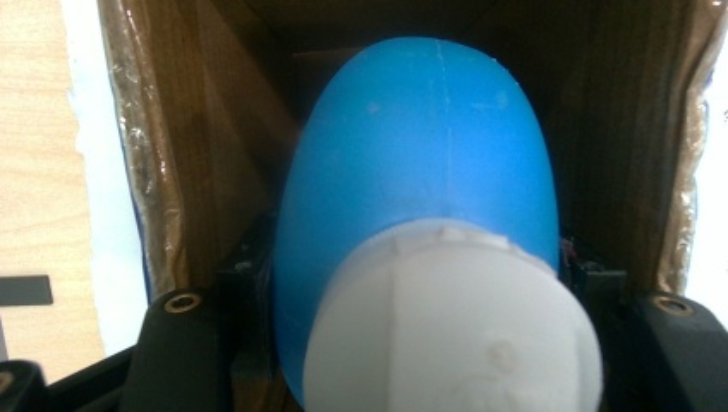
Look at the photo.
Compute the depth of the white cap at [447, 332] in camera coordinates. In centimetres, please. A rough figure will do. 5 cm
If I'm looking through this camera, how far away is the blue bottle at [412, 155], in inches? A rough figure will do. 3 in
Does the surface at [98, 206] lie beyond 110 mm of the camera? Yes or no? yes
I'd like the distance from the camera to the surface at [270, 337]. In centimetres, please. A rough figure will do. 8 cm
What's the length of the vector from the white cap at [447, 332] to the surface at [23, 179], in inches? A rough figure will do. 12 in
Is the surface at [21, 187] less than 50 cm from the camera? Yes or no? yes
